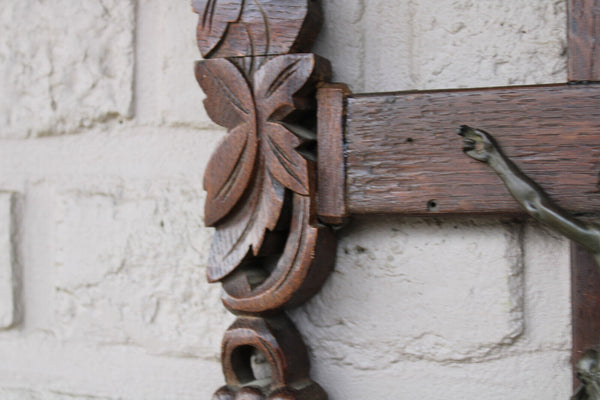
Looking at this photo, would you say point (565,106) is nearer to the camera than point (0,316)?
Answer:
Yes.
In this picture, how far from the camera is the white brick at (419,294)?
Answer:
43.0 cm.
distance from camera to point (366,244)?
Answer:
44.0 cm.
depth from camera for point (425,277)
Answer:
43.0 cm.
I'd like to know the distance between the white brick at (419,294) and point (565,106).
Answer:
9.8 cm.
